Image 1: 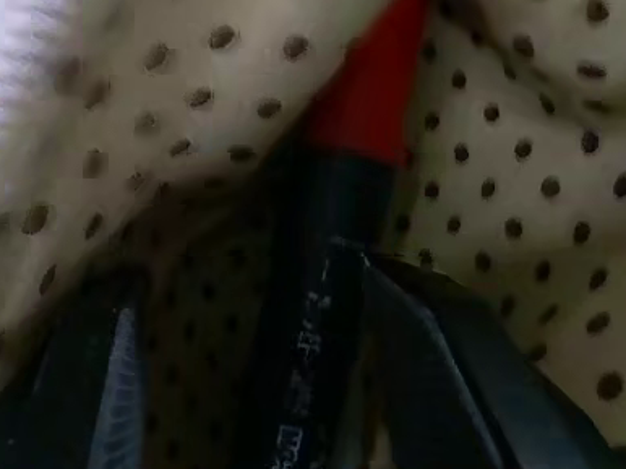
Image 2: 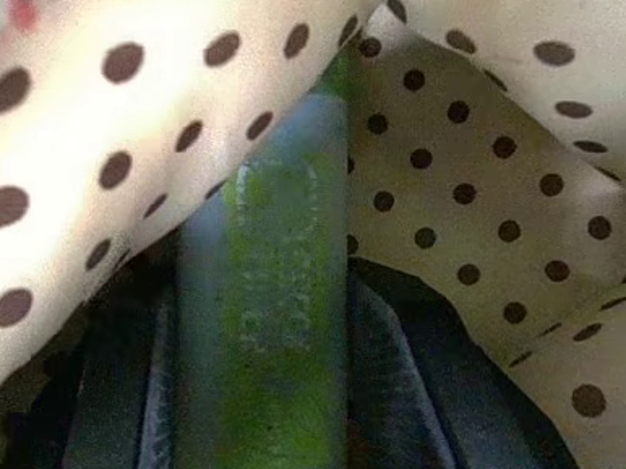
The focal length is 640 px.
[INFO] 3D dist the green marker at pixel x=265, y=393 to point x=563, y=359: 4.1 centimeters.
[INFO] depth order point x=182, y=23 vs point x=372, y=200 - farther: Point x=372, y=200.
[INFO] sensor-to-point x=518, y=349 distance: 10.5 centimeters.
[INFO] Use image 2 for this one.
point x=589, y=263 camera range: 10.4 centimeters.
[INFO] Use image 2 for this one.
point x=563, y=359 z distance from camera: 9.2 centimeters.
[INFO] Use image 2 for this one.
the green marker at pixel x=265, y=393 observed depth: 8.6 centimeters.
